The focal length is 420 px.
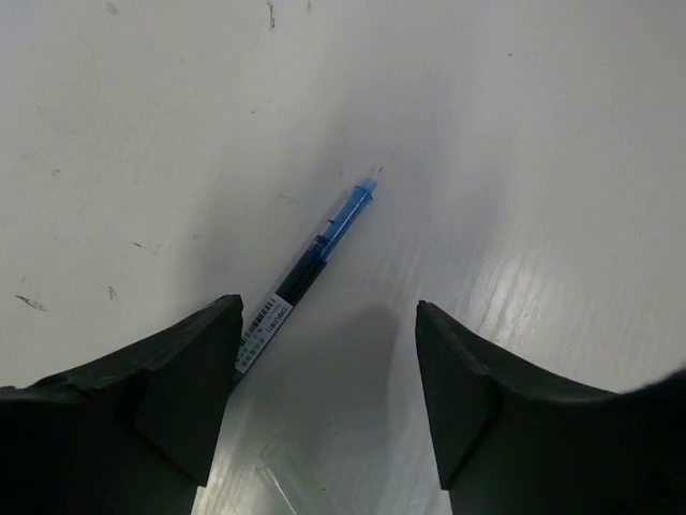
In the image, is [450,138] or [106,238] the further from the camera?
[450,138]

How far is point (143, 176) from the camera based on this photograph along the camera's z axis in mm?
162

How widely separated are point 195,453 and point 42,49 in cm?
16.5

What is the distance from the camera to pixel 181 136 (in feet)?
0.542

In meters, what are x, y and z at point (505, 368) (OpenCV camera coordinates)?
(0.033, 0.022, 0.085)

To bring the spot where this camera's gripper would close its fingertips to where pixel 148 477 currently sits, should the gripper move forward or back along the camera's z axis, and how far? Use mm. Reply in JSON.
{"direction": "back", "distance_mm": 68}

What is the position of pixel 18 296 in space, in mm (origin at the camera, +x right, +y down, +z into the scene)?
(-118, 13, 151)

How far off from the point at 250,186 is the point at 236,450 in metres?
0.099

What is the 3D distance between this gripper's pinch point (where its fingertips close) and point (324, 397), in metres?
0.035

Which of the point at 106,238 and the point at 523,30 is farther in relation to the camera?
the point at 523,30

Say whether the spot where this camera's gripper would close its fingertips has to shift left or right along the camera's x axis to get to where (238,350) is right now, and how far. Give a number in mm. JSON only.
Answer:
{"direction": "left", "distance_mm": 30}

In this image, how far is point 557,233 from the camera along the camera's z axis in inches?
6.97

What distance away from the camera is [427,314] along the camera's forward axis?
12.8cm

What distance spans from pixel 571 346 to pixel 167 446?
15.5 cm

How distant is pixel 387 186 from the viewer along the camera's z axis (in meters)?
0.172

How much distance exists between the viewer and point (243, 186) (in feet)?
0.542

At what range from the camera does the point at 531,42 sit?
0.616 feet

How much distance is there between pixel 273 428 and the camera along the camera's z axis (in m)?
0.154

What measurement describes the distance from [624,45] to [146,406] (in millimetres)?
239

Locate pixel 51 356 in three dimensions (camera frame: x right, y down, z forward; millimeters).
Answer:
(-105, 34, 150)

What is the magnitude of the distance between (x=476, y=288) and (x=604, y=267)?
58 mm

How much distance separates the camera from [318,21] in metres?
0.178

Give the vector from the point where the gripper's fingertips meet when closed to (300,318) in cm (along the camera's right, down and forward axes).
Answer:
(-1.0, 0.5, 1.1)

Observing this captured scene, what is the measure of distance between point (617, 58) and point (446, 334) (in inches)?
6.79

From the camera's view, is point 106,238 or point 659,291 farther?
point 659,291
